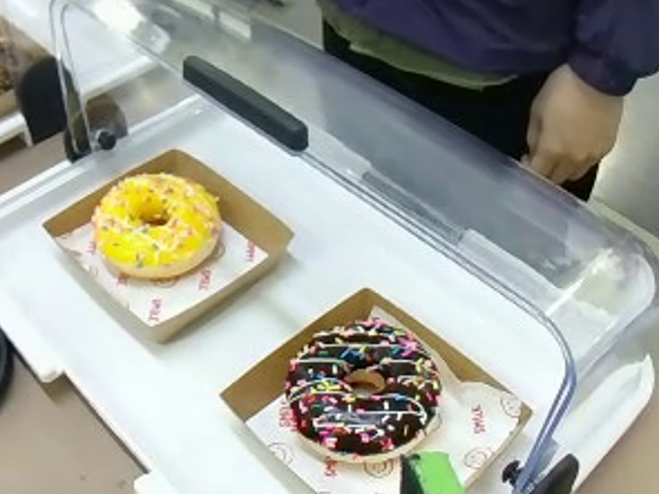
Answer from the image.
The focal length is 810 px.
<question>Along the viewing direction, how far away is the spot at pixel 86,376? A rough figure will do.</question>
<answer>I'd estimate 0.51 m.</answer>
<question>Depth reading at the spot at pixel 59,184? A rough figure will do.</question>
<answer>0.63 m.</answer>
<question>At what distance from the camera does the spot at pixel 153,141 appear? A rough figure will do.</question>
<answer>Roughly 0.67 m.</answer>
